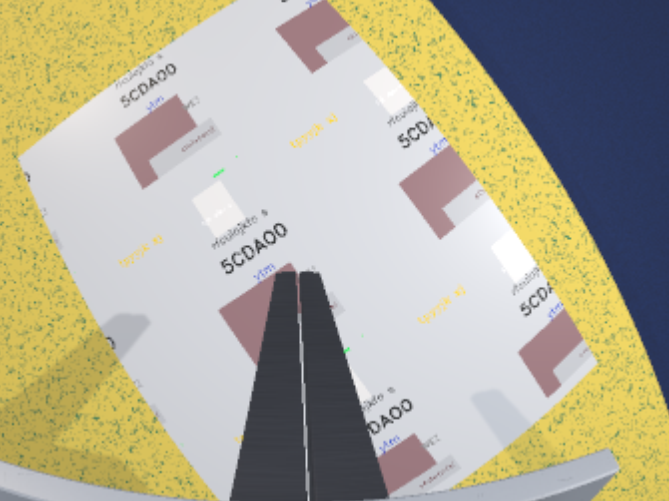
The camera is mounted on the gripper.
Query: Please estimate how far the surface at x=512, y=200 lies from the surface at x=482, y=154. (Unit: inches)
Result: Approx. 1 in.
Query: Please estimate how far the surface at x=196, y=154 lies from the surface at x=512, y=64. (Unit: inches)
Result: Approx. 45 in.
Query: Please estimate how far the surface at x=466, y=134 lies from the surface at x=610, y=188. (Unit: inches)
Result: Approx. 44 in.
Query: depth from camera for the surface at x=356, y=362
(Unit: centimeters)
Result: Approx. 22 cm.
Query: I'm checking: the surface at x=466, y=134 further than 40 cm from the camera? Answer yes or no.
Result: No.
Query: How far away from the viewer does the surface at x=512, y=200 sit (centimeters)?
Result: Approx. 23 cm.
